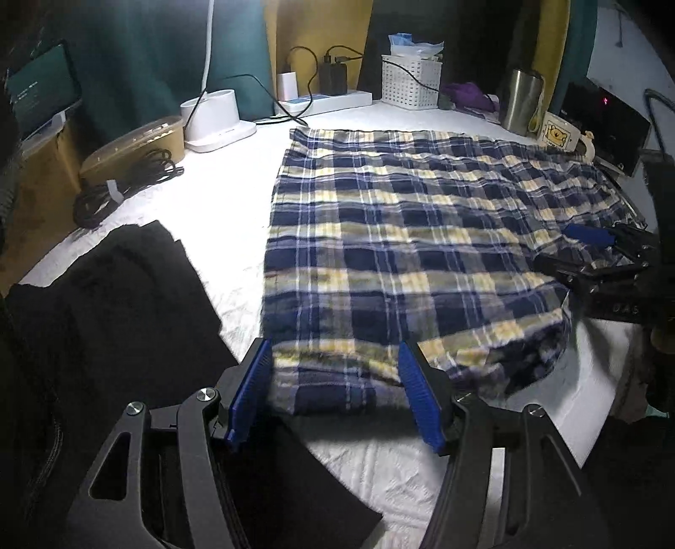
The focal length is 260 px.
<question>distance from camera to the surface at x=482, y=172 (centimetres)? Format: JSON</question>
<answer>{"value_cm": 22.7}</answer>
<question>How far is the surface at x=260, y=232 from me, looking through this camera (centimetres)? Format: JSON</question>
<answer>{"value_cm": 18.3}</answer>
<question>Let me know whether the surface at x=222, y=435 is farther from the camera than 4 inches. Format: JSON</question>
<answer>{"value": false}</answer>
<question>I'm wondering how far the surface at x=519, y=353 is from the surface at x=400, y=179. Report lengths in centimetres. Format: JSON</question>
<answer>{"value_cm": 17.2}</answer>
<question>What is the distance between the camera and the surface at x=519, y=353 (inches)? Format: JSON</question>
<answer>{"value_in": 4.2}</answer>
